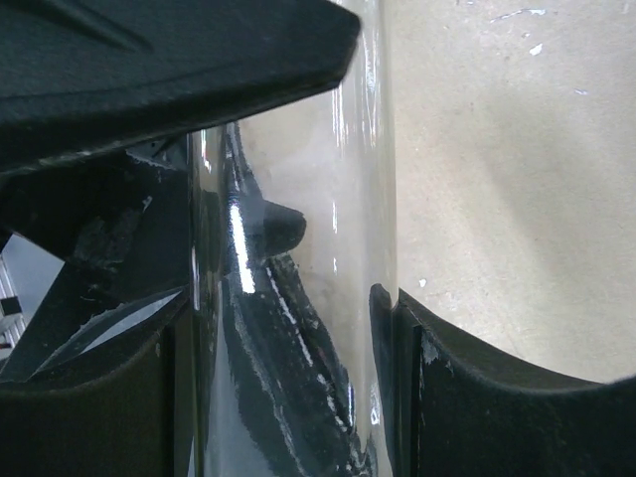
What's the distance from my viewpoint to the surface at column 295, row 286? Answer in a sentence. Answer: The camera is 13.5 cm from the surface at column 295, row 286.
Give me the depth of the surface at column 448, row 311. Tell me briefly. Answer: 31.0 cm or so.
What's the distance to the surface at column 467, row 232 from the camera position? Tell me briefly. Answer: I'd say 29.8 cm.
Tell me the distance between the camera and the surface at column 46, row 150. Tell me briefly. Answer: Close to 6.4 cm.
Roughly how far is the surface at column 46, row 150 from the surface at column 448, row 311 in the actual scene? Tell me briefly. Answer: Around 28.8 cm.
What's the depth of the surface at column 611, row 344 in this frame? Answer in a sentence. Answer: The camera is 25.8 cm from the surface at column 611, row 344.
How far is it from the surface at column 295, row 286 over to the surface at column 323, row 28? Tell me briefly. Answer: About 8.1 cm.
